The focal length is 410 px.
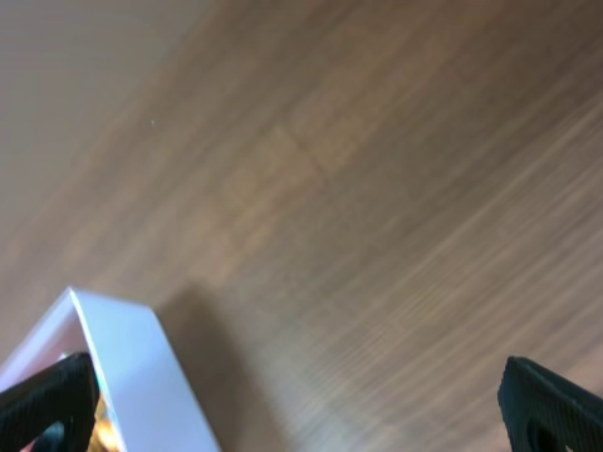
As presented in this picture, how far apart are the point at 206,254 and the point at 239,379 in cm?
13.5

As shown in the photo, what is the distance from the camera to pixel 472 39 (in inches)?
13.64

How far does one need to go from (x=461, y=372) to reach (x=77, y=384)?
0.240 m

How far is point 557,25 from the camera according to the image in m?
0.311

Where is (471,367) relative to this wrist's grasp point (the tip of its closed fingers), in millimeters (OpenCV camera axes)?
(109, 56, 165)

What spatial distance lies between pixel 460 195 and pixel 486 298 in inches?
3.11

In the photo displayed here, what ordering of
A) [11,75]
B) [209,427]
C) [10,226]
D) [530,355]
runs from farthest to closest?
[10,226] > [11,75] > [209,427] > [530,355]

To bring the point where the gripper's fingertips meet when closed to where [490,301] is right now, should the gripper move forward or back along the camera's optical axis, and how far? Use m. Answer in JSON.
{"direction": "forward", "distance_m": 0.173}

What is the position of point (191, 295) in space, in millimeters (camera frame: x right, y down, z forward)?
(-111, 71, 413)

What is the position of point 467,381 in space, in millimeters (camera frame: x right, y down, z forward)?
(106, 99, 259)

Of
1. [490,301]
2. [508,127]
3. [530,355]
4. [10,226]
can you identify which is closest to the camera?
[530,355]

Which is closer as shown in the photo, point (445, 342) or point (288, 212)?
point (445, 342)

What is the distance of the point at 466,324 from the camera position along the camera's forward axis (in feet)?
0.889

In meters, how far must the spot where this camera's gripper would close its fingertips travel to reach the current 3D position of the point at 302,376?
0.239

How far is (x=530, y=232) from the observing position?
0.885 ft

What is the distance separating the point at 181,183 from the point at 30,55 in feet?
0.874

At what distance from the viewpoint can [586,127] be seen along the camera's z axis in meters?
0.275

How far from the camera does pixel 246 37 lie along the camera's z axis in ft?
1.735

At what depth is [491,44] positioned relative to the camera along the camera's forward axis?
1.101 feet

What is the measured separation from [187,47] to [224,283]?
1.288ft

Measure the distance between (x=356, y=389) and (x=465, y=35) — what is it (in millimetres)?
308

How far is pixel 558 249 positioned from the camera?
258 millimetres

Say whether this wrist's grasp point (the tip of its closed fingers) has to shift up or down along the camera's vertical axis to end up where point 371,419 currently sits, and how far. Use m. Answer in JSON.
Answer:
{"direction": "down", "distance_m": 0.100}

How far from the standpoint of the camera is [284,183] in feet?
1.316

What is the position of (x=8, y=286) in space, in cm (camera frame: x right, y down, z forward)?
(-45.6, 9.5, 62.8)

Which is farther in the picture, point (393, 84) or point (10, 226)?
point (10, 226)

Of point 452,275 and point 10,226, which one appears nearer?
point 452,275
